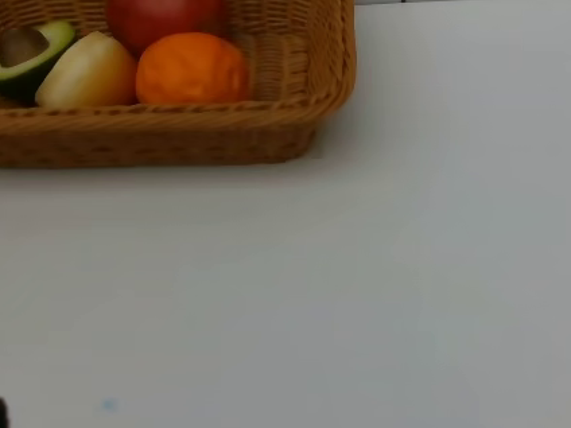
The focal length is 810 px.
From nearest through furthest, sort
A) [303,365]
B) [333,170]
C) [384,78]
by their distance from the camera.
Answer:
1. [303,365]
2. [333,170]
3. [384,78]

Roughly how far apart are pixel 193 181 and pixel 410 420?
220 mm

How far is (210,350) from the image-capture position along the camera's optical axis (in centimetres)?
43.5

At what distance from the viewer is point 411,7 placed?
0.66 meters

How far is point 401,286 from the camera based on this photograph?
0.46m

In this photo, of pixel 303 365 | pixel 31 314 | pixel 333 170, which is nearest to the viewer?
pixel 303 365

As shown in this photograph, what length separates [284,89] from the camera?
59.1 cm

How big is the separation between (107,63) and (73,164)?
0.07 metres

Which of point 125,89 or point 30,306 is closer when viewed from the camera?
point 30,306

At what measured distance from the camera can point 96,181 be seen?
0.54 m

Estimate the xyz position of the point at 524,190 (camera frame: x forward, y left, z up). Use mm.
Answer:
(502, -148, 15)

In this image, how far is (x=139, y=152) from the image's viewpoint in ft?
1.70

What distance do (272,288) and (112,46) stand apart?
19.9 cm

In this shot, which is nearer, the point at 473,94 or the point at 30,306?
the point at 30,306

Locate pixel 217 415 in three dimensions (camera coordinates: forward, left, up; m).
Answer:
(0.406, 0.034, -0.101)

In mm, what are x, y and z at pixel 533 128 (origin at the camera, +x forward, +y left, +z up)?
(544, -167, 57)

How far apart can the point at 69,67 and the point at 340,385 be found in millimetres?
263

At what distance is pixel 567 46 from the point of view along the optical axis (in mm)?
607

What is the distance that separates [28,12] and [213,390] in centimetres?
36.1

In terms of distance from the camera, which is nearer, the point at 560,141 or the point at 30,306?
the point at 30,306

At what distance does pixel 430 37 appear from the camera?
0.63 m

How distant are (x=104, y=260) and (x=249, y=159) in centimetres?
11.3

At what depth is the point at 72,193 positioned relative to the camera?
0.53m
